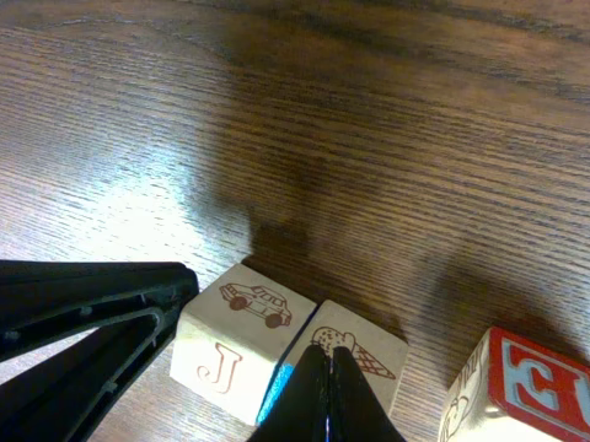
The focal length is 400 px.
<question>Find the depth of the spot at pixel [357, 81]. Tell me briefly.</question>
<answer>Roughly 98 millimeters from the viewpoint.</answer>
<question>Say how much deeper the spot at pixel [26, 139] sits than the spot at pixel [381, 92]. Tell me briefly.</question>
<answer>Looks like 64 millimeters.</answer>
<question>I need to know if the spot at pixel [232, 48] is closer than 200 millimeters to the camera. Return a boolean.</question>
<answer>True</answer>
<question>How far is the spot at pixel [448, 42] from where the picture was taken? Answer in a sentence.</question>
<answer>It's about 86 millimeters away.</answer>
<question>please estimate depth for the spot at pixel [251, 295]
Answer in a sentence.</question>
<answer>That's 123 millimeters.</answer>
